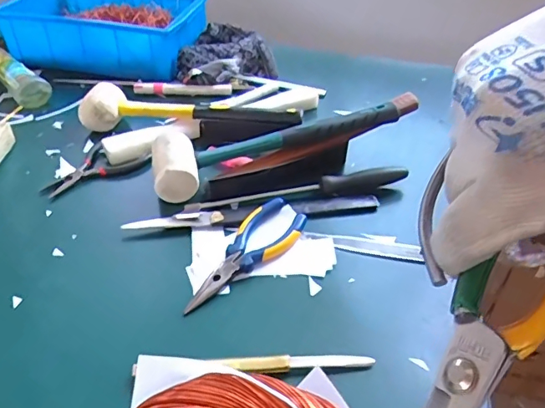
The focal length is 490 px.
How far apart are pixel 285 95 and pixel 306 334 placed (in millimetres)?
403

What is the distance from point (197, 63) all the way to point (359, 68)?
0.272m

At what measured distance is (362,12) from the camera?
4.177 ft

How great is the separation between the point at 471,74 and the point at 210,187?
38.3 cm

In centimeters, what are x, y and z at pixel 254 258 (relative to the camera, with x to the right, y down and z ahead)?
(-1.7, 5.2, 46.1)

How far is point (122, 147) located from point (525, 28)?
48.9 centimetres

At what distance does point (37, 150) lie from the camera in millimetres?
608

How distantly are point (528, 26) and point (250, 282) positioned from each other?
0.330m

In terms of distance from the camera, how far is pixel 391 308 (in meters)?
0.439

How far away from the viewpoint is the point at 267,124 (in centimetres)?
61.4

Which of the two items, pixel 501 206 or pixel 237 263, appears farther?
pixel 237 263

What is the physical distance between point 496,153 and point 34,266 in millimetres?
435

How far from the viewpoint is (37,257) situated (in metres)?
0.472

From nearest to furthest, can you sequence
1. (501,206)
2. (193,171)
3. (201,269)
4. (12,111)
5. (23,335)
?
(501,206) < (23,335) < (201,269) < (193,171) < (12,111)

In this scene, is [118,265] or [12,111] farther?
[12,111]

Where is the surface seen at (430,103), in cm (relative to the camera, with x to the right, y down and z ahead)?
(24.7, -15.8, 76.8)

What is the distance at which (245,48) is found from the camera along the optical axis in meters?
0.777

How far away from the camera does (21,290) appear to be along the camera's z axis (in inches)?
17.24

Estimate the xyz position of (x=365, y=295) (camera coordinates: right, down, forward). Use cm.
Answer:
(8.5, 8.4, 44.8)

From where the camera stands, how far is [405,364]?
1.292 feet

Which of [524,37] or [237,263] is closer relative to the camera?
[524,37]

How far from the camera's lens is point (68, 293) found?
440 millimetres

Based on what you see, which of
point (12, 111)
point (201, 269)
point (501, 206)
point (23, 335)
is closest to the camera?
point (501, 206)
